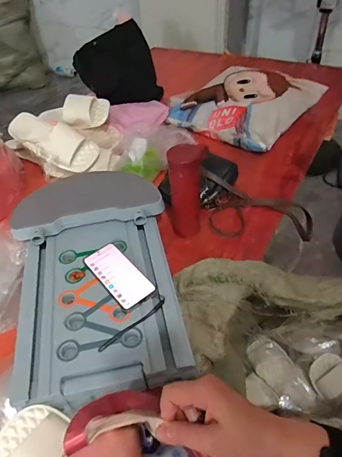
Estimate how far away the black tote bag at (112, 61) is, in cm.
135.0
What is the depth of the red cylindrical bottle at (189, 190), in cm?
80.7
